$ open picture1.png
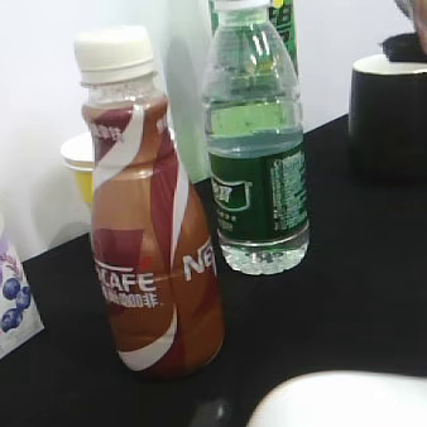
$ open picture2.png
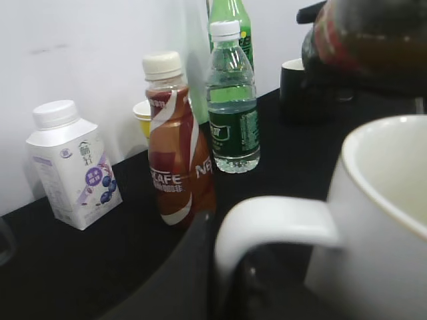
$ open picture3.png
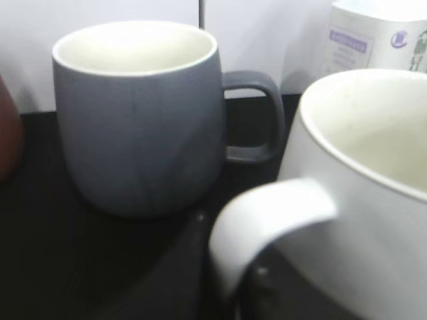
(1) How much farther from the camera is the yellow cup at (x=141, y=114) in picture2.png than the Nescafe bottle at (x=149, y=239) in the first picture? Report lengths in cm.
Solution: 12
